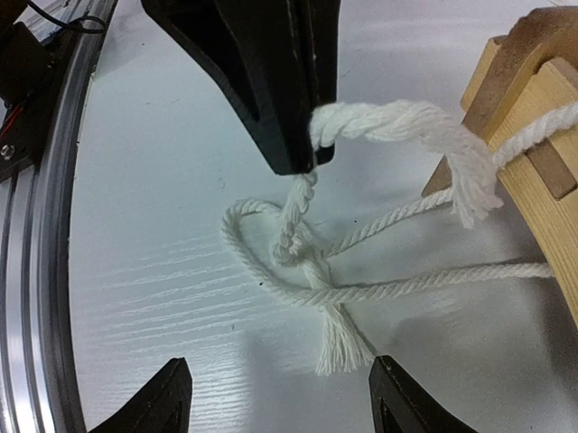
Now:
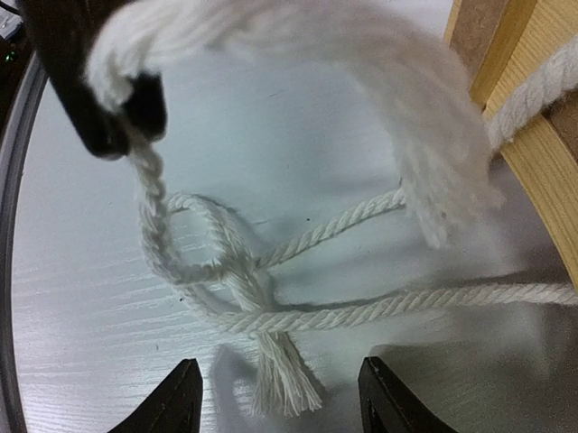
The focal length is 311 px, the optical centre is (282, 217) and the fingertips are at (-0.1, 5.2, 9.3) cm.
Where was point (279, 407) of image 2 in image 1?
[340, 365]
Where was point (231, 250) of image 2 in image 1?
[304, 243]
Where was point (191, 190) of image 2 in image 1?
[260, 197]
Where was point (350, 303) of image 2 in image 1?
[392, 281]
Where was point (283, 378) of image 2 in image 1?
[345, 340]
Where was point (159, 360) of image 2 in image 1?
[234, 338]
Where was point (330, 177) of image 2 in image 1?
[371, 189]
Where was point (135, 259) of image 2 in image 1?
[211, 254]
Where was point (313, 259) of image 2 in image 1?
[362, 250]
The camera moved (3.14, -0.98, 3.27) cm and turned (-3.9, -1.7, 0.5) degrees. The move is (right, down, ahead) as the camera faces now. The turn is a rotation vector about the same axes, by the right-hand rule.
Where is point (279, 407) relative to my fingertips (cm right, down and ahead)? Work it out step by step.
In image 1: (340, 365)
Lens distortion: too large to triangulate
Depth ≈ 9.7 cm
Right of the camera ≈ -0.1 cm
Down from the camera ≈ 6.8 cm
From the fingertips = (right, down, depth) − fingertips = (-0.1, 6.8, 9.7) − (-0.1, 5.2, 9.3) = (0.0, 1.6, 0.4) cm
Is that point where the fingertips would close? maybe
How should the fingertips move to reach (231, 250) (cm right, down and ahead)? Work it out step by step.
In image 1: (304, 243)
Lens distortion: small
Without the rotation = (304, 243) rotated by (3.9, 1.7, -0.5) degrees = (313, 222)
Disparity in x = 313 − 231 = 82 px
Pixels from centre = 313 − 282 = 31 px
Depth = (focal length × move right − pixels from centre × move ahead) ÷ disparity = (311 × 3.14 − 31 × 3.27) ÷ 82 = (976.54 − 101.37) ÷ 82 = 875.17 ÷ 82 = 10.7 cm
Right of the camera = (x − centre x) × depth ÷ focal length = (231 − 282) × 10.7 ÷ 311 = -1.8 cm
Down from the camera = (y − centre y) × depth ÷ focal length = (250 − 217) × 10.7 ÷ 311 = 1.1 cm
From the fingertips = (right, down, depth) − fingertips = (-1.8, 1.1, 10.7) − (-0.1, 5.2, 9.3) = (-1.7, -4.1, 1.4) cm
Is that point where the fingertips would close? no
